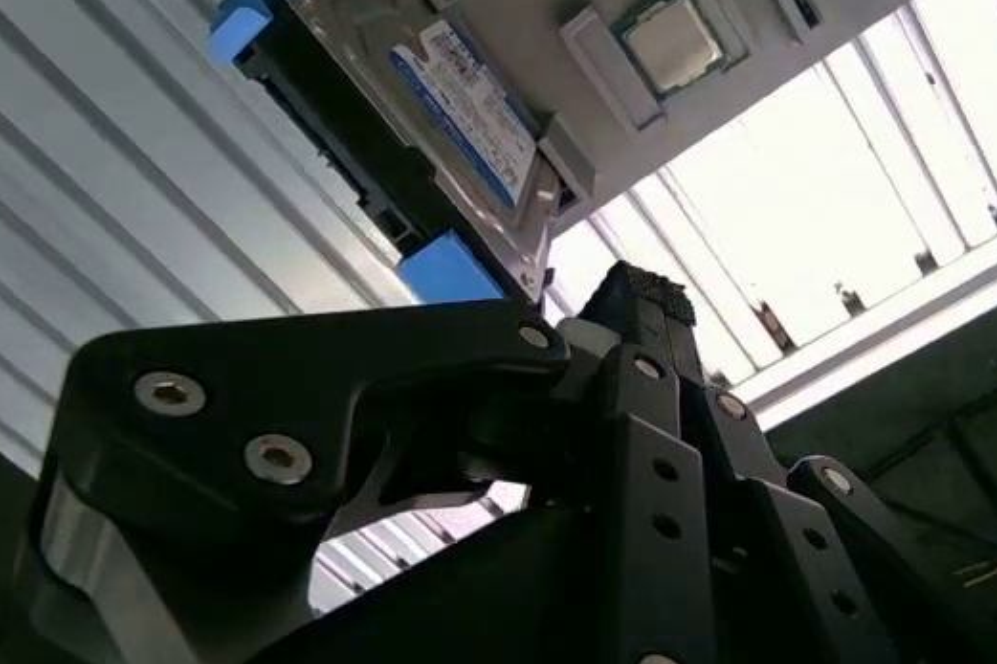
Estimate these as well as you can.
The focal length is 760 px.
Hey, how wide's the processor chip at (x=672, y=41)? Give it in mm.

roughly 31 millimetres

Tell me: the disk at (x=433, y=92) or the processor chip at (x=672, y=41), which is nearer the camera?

the disk

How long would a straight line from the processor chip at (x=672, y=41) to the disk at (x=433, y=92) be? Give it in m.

roughly 0.123 metres

